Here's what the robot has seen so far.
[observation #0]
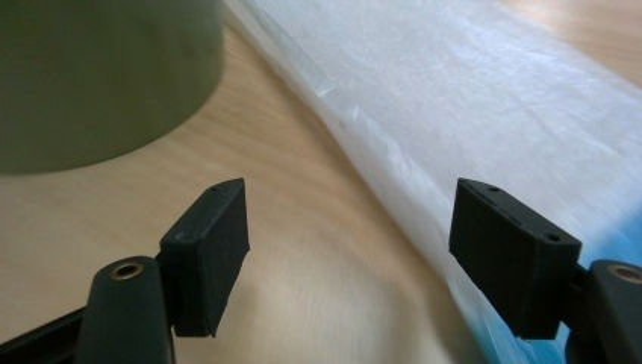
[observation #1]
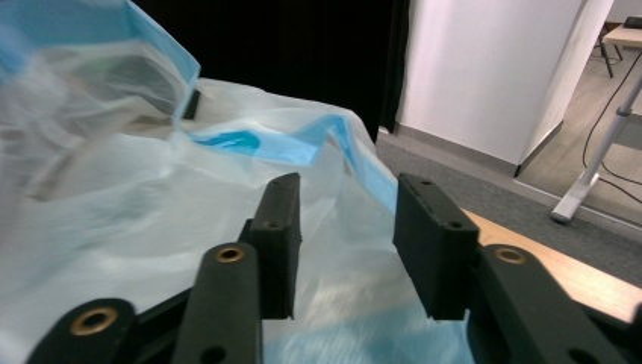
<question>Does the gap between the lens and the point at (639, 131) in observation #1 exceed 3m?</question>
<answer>no</answer>
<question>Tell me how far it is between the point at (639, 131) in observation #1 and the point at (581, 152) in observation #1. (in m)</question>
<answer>0.519</answer>
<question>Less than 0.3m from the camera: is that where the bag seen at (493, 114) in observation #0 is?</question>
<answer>yes</answer>
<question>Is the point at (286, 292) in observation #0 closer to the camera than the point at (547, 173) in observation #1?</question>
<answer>yes</answer>
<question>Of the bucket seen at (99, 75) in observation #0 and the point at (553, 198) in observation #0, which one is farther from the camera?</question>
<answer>point at (553, 198) in observation #0</answer>
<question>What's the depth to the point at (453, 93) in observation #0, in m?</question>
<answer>0.206</answer>
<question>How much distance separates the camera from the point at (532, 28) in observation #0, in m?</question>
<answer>0.269</answer>
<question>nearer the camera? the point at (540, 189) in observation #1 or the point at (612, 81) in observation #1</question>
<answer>point at (540, 189) in observation #1</answer>
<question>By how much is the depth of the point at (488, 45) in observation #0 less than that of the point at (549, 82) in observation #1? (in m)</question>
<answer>1.182</answer>
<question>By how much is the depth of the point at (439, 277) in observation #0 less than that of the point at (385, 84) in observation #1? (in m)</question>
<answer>1.393</answer>
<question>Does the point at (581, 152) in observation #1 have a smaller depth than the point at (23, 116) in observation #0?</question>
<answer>no</answer>
